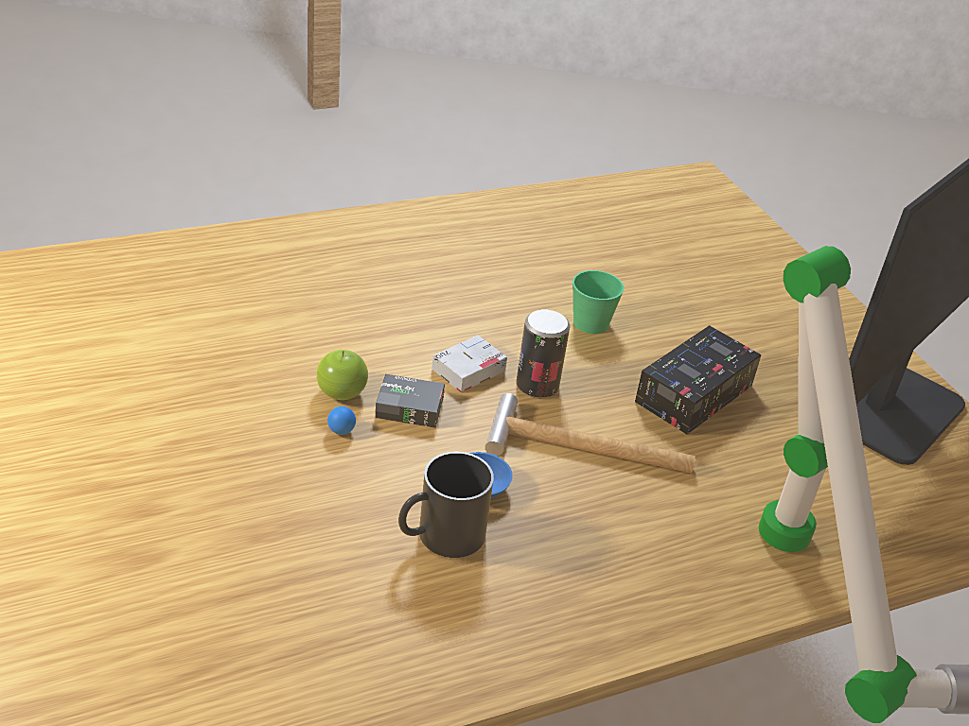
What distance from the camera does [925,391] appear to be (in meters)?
1.871

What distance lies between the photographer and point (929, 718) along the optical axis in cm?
246.3

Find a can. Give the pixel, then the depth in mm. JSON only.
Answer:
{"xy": [542, 354], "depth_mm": 1725}

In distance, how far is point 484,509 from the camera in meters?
1.487

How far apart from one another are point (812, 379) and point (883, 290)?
140 millimetres

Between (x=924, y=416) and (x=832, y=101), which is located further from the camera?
(x=832, y=101)

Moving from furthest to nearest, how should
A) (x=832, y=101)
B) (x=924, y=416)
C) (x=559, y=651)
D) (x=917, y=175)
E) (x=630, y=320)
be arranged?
(x=832, y=101) > (x=917, y=175) > (x=630, y=320) > (x=924, y=416) > (x=559, y=651)

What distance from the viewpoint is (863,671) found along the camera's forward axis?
1.295 meters

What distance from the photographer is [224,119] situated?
4196 millimetres

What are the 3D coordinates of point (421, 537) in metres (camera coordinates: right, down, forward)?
(-0.081, 0.225, 1.531)

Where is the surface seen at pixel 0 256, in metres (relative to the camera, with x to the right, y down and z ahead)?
(-0.786, -0.173, 1.932)

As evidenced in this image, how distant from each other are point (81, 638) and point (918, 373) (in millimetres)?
1311

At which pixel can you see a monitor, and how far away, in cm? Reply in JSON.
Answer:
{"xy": [907, 318], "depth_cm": 162.6}

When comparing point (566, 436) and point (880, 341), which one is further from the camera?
point (566, 436)

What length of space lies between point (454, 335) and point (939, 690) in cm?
89.7

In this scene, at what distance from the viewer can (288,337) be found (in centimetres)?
183.8

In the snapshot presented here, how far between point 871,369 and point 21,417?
116.2cm

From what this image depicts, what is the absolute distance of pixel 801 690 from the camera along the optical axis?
97.96 inches

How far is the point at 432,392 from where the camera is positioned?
5.651 ft
